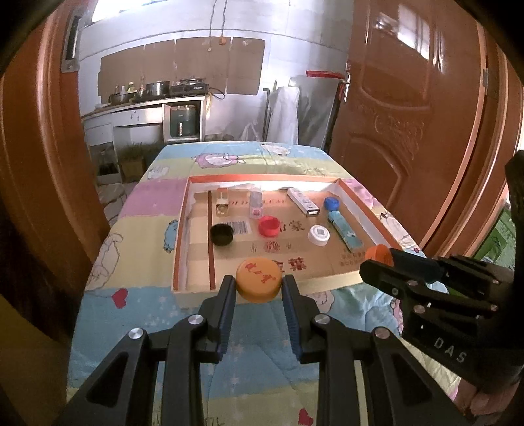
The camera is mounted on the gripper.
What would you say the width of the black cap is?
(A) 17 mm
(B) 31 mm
B

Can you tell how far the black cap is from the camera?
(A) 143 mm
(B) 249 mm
B

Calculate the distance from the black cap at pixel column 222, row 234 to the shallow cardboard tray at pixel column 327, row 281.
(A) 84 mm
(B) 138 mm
B

